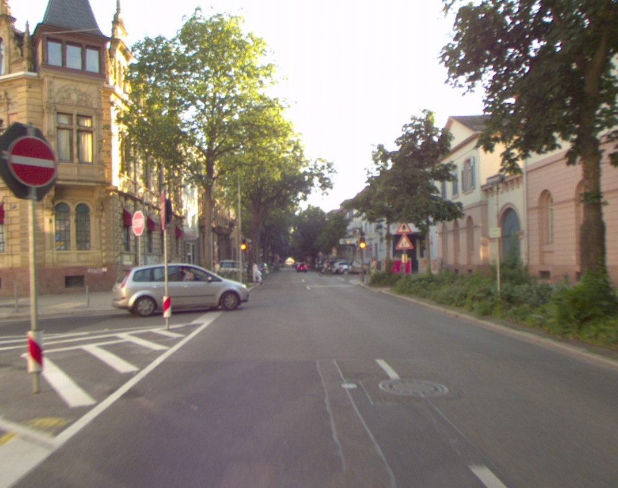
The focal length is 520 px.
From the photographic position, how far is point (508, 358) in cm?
895

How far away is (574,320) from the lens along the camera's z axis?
9.79 meters

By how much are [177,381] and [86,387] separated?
1211 millimetres

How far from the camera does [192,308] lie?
1575cm

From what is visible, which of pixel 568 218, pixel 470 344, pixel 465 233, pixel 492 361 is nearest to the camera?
pixel 492 361

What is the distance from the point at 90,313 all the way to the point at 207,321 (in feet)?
17.9

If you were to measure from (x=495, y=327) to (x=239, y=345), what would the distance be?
6.23 metres

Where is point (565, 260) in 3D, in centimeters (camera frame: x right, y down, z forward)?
(1045, 76, 2231)

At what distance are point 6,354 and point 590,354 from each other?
10.5 meters

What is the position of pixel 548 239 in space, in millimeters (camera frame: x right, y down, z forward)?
(10674, -135, 24445)

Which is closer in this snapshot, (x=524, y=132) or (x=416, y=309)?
(x=524, y=132)

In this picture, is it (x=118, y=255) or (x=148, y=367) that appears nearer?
(x=148, y=367)

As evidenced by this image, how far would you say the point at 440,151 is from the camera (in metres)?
22.9

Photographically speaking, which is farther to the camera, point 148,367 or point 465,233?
point 465,233

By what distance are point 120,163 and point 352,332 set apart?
752 inches

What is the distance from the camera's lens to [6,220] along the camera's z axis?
2347 cm

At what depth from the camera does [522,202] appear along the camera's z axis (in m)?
27.3

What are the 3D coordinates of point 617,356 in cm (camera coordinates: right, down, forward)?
(484, 180, 855)

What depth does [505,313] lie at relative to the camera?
1306 cm

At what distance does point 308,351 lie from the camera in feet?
30.7

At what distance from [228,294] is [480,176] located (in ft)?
67.6

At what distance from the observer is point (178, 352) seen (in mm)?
9383

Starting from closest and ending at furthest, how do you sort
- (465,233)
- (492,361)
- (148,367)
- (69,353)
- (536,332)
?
(148,367) < (492,361) < (69,353) < (536,332) < (465,233)
